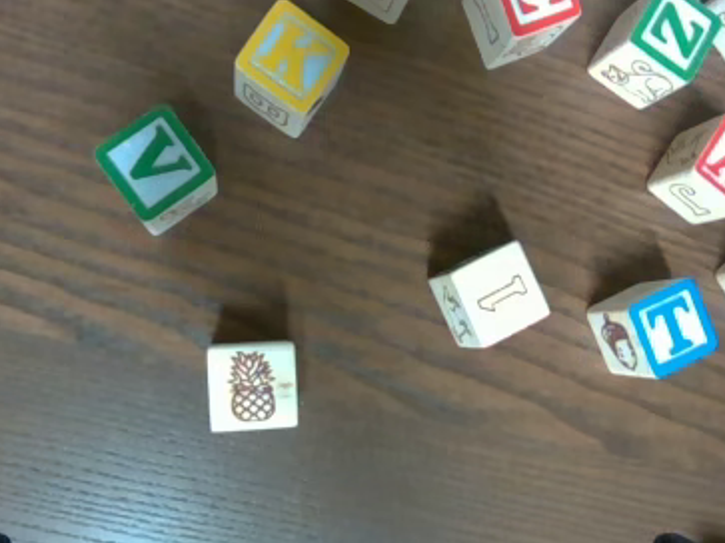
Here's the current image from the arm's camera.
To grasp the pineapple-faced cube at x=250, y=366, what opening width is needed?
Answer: about 1.2 inches
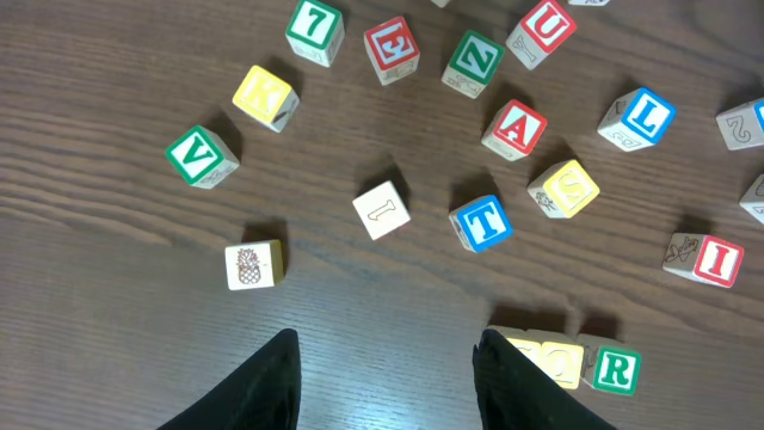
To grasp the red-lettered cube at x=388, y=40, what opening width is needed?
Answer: about 1.2 inches
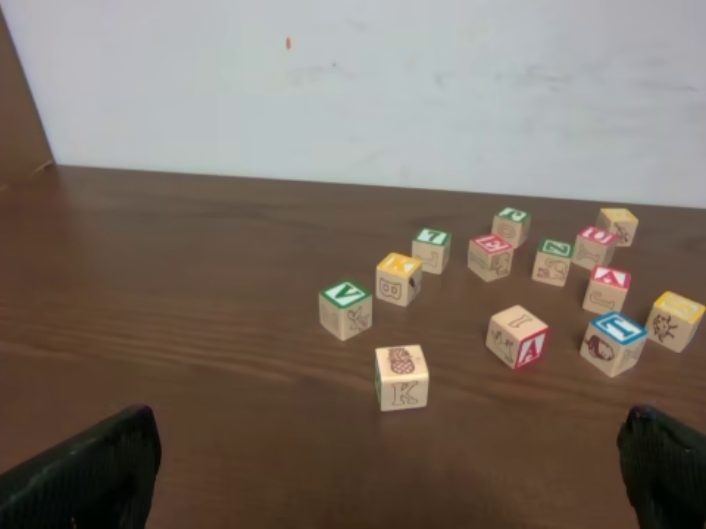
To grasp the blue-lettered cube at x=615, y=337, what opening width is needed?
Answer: about 1.6 inches
